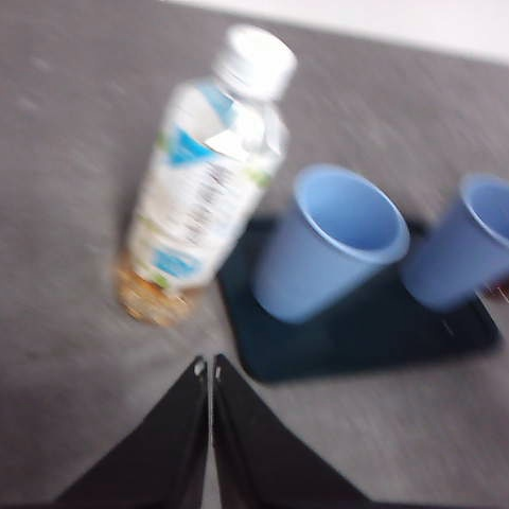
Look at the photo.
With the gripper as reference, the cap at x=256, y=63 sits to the right.
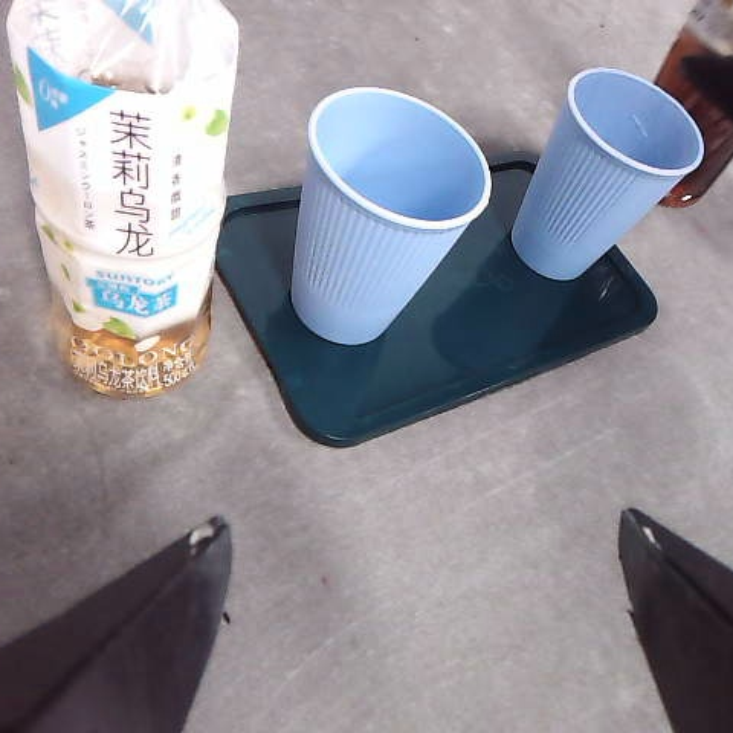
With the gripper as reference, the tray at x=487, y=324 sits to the right.
